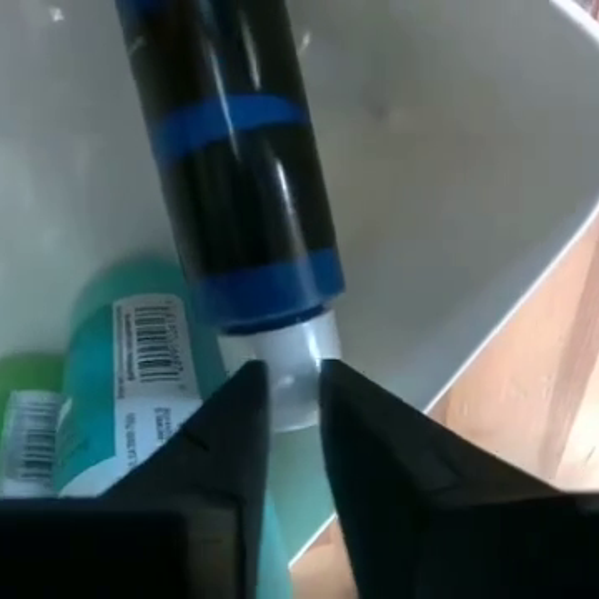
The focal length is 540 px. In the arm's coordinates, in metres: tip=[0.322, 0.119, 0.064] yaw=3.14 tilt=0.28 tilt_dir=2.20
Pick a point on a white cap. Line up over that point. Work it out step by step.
White cap: at (295, 346)
Going straight down, the gripper lands at: (306, 386)
Gap right in the picture ≈ -0.003 m
Gap up in the picture ≈ 0.009 m
Picture right, in the arm's axes = (cos(yaw), sin(yaw)) = (cos(3.14), sin(3.14)) = (-1.000, 0.002)
Picture up, in the arm's axes = (-sin(yaw), cos(yaw)) = (-0.002, -1.000)
Move = gap right · picture right + gap up · picture up = -0.003 · (-1.000, 0.002) + 0.009 · (-0.002, -1.000) = (0.003, -0.009) m
Target = tip + move = (0.322, 0.119) + (0.003, -0.009) = (0.325, 0.110) m
Distance to move = √(0.003² + (-0.009)²) = 0.009 m
Lined up to begin with (within 0.02 m)? 0.009 < 0.02, so yes
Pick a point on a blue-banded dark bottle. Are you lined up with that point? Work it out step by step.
Blue-banded dark bottle: at (210, 47)
Going straight down, the gripper lands at: (306, 386)
Gap right in the picture ≈ -0.014 m
Gap up in the picture ≈ 0.059 m
Picture right, in the arm's axes = (cos(yaw), sin(yaw)) = (cos(3.14), sin(3.14)) = (-1.000, 0.002)
Picture up, in the arm's axes = (-sin(yaw), cos(yaw)) = (-0.002, -1.000)
Move = gap right · picture right + gap up · picture up = -0.014 · (-1.000, 0.002) + 0.059 · (-0.002, -1.000) = (0.014, -0.059) m
Target = tip + move = (0.322, 0.119) + (0.014, -0.059) = (0.336, 0.060) m
Distance to move = √(0.014² + (-0.059)²) = 0.061 m
Lined up (within 0.02 m)? 0.061 ≥ 0.02, so no
